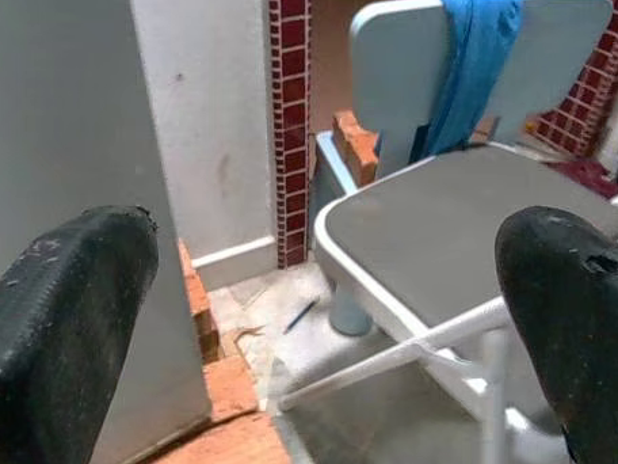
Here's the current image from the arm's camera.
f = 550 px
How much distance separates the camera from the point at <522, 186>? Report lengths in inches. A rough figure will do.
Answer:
32 inches
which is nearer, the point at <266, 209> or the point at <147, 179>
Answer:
The point at <147, 179>
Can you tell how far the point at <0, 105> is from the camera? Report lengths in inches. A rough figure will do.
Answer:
15 inches
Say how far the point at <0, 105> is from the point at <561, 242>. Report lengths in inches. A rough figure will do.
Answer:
16 inches
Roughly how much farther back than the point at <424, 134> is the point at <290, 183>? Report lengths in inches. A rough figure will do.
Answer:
10 inches
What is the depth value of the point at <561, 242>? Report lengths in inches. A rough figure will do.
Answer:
3 inches
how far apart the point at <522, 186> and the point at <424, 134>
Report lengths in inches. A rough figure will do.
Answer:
6 inches
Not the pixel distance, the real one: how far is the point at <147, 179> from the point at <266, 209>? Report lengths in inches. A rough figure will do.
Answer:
26 inches
